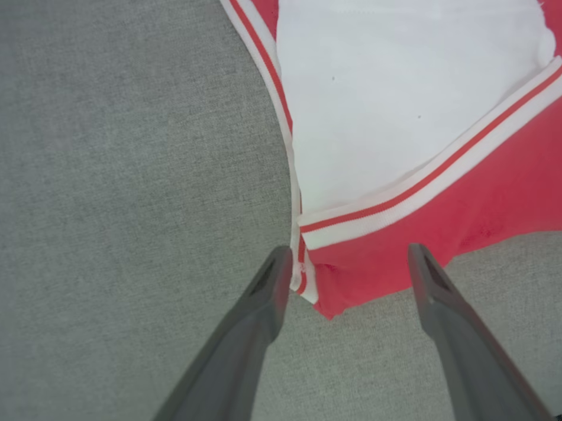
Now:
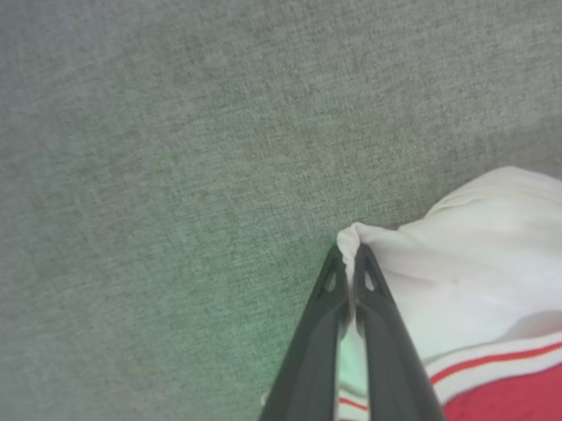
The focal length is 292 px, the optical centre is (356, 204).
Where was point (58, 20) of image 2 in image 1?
out of view
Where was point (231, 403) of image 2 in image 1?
[205, 61]
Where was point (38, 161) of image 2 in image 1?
out of view
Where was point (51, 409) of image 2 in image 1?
[34, 91]
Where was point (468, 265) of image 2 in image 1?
out of view
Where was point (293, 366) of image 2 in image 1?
on the gripper
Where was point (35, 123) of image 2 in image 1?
out of view
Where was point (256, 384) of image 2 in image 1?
[229, 40]
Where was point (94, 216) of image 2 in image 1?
out of view
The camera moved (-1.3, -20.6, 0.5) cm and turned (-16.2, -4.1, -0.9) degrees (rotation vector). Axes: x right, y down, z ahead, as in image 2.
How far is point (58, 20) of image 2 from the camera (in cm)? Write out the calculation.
Match in image 1: out of view, so can't triangulate
Estimated depth ≈ 9.8 cm
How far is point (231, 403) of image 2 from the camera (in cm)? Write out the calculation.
Match in image 1: (205, 61)
Lens distortion: too large to triangulate
Estimated depth ≈ 12.6 cm
